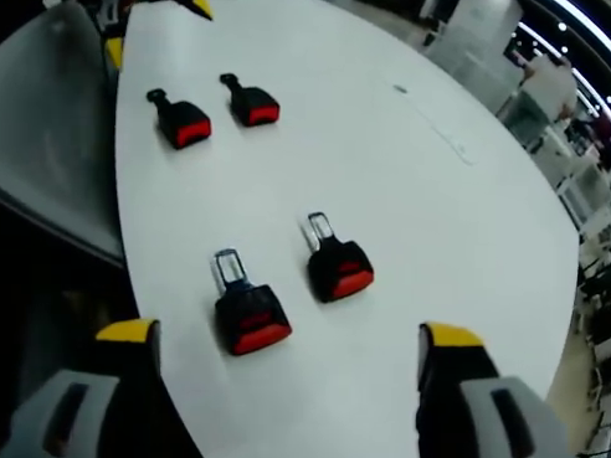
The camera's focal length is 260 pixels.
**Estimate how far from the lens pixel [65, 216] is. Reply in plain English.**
From the lens, pixel [65, 216] is about 5.4 inches away.

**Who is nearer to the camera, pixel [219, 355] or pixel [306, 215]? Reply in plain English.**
Of pixel [219, 355] and pixel [306, 215], the one in front from the camera's view is pixel [219, 355].

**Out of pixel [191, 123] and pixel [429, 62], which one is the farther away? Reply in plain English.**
Looking at pixel [191, 123] and pixel [429, 62], the one further back is pixel [429, 62].

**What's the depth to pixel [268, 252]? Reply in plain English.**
The picture puts pixel [268, 252] at a depth of 9.5 inches.

